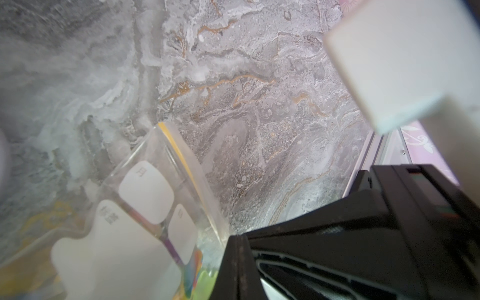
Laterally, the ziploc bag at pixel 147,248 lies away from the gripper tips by 4.0 cm left.
